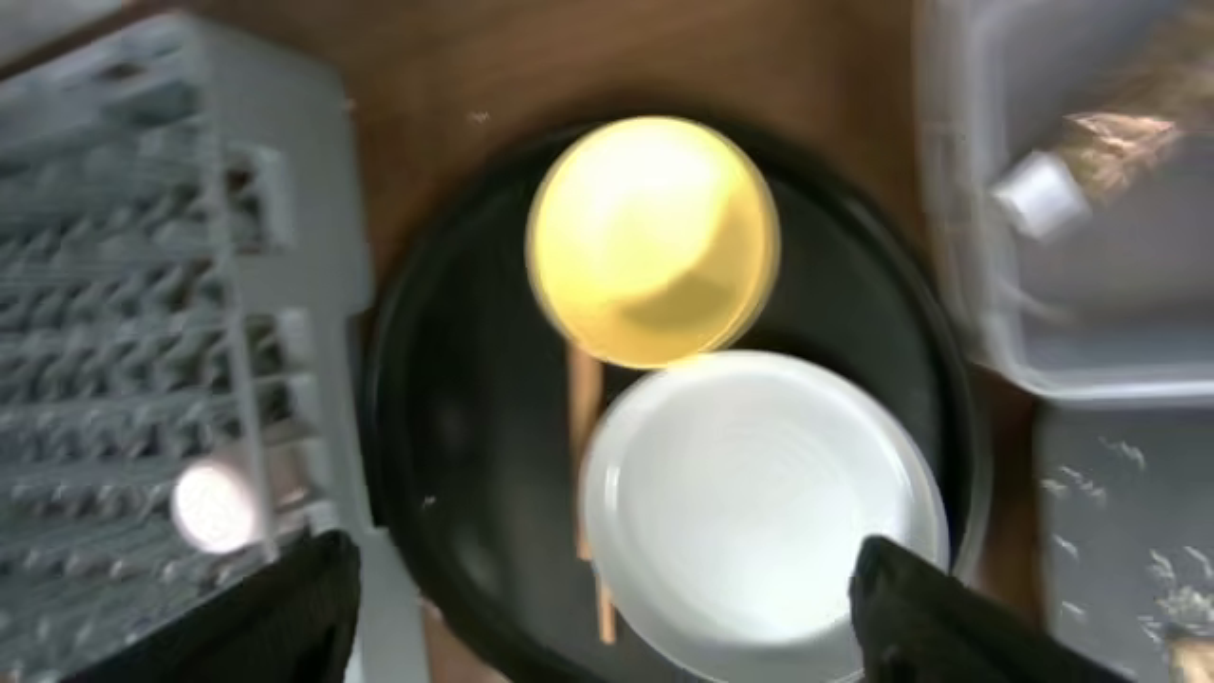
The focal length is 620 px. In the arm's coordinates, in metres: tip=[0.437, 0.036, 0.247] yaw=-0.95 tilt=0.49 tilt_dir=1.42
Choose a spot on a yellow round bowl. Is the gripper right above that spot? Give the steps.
Yellow round bowl: pixel (651, 224)
Spot straight below the gripper: (771, 369)
Gap right in the picture ~ -0.066 m
Gap up in the picture ~ 0.075 m
Picture right, in the arm's axes = (cos(yaw), sin(yaw)) = (cos(-0.95), sin(-0.95)) = (0.582, -0.813)
Picture up, in the arm's axes = (-sin(yaw), cos(yaw)) = (0.813, 0.582)
Move = gap right * picture right + gap up * picture up = -0.066 * (0.582, -0.813) + 0.075 * (0.813, 0.582) = (0.023, 0.097) m
New position = tip + move = (0.437, 0.036) + (0.023, 0.097) = (0.460, 0.133) m
Length of the move = sqrt(0.023**2 + 0.097**2) = 0.100 m
Lined up (within 0.02 m)? 0.100 >= 0.02, so no
